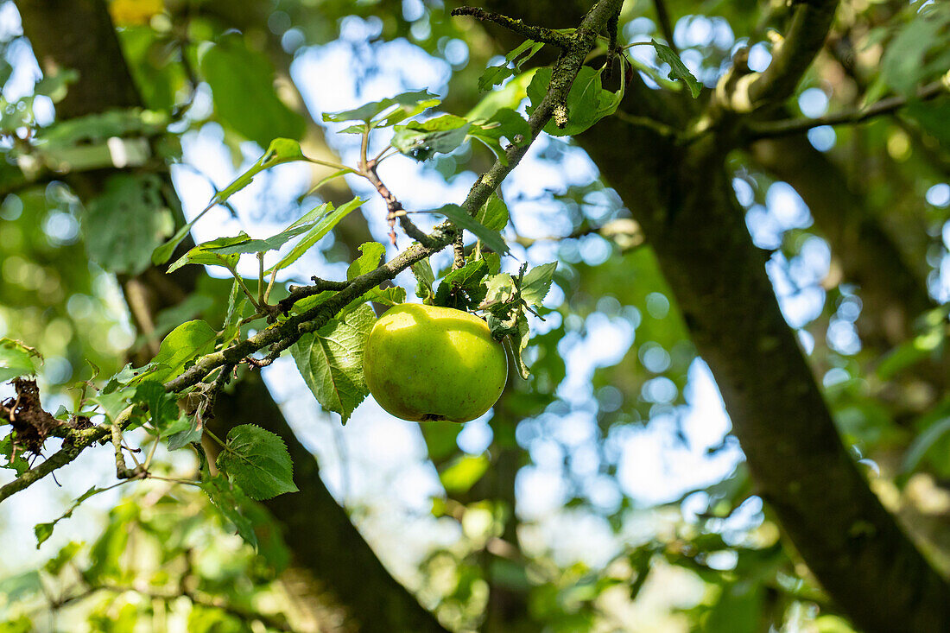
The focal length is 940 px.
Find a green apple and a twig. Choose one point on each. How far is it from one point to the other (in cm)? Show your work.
Green apple: pixel (433, 364), depth: about 45.5 cm
Twig: pixel (516, 27), depth: about 44.0 cm
Offset across the image: about 16.4 cm
Depth offset = 45.5 - 44.0 = 1.5 cm
Distance = sqrt(offset across the image^2 + depth offset^2) = sqrt(16.4^2 + 1.5^2) = 16.5 cm
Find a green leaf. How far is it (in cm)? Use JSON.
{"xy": [236, 186], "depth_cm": 43.3}
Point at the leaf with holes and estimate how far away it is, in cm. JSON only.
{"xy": [336, 361], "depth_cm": 49.7}
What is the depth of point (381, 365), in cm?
46.6
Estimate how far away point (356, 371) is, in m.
0.498
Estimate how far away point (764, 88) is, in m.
0.684
